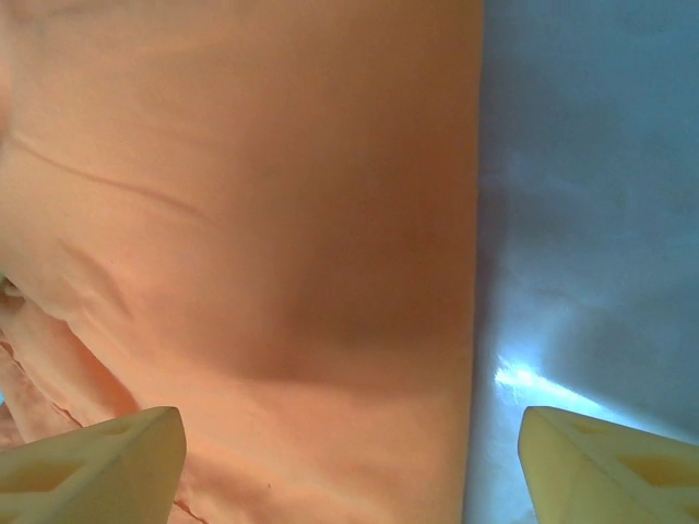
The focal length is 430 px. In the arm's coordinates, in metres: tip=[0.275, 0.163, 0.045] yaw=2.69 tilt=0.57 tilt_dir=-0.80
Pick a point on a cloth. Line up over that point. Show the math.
Cloth: at (238, 179)
Where the gripper would land: (402, 376)
Gap right in the picture ~ -0.055 m
Gap up in the picture ~ 0.050 m
Picture right, in the arm's axes = (cos(yaw), sin(yaw)) = (cos(2.69), sin(2.69)) = (-0.900, 0.436)
Picture up, in the arm's axes = (-sin(yaw), cos(yaw)) = (-0.436, -0.900)
Move = gap right * picture right + gap up * picture up = -0.055 * (-0.900, 0.436) + 0.050 * (-0.436, -0.900) = (0.028, -0.069) m
Target = tip + move = (0.275, 0.163) + (0.028, -0.069) = (0.303, 0.094) m
Distance to move = sqrt(0.028**2 + (-0.069)**2) = 0.074 m
Already lined up (within 0.02 m)? 0.074 >= 0.02, so no
